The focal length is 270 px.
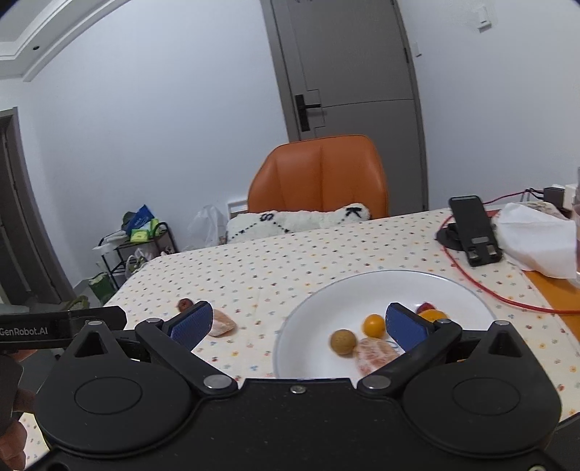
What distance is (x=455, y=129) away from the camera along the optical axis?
115.6cm

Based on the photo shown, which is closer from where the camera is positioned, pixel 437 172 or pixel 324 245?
pixel 324 245

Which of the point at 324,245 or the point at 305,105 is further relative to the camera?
the point at 305,105

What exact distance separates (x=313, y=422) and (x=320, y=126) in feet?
5.66

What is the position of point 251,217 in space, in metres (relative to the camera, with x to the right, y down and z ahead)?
(-0.151, -0.073, 0.869)

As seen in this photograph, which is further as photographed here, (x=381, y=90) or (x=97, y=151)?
(x=97, y=151)

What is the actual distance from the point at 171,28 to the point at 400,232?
197.4 cm

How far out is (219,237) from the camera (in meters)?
1.65

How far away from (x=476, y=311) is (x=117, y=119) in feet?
7.38

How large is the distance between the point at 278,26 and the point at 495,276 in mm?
1769

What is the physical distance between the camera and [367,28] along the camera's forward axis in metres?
1.30

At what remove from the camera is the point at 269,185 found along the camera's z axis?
0.90m

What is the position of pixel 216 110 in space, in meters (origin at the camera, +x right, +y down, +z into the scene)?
(-0.527, -0.839, 1.559)

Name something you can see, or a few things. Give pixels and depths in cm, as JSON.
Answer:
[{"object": "white plate", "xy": [348, 290], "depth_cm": 30.2}]

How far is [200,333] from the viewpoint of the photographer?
10.8cm

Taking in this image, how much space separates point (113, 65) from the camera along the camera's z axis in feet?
4.47

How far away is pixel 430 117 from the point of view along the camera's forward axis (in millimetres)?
1404

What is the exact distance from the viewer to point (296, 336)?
0.26m
